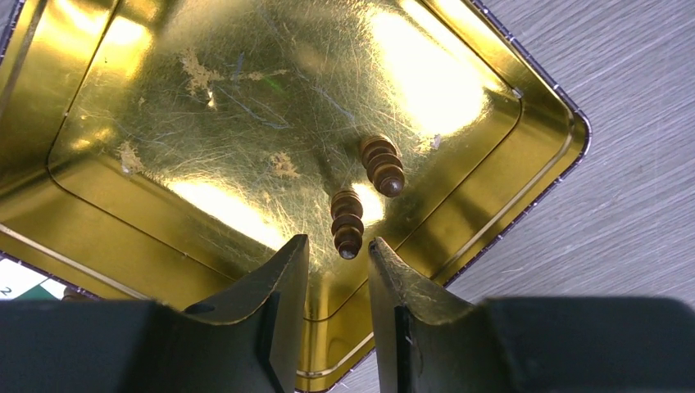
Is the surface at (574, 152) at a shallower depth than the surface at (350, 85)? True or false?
True

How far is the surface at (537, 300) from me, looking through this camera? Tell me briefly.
Its depth is about 0.03 m.

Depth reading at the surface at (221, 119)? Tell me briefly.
Depth: 0.16 m.

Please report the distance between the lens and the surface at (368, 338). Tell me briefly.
It's 0.17 m away.

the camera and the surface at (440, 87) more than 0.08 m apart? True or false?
True

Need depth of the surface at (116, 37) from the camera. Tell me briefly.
Roughly 0.15 m.

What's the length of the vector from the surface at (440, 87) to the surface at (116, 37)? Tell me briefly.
The distance is about 0.14 m.

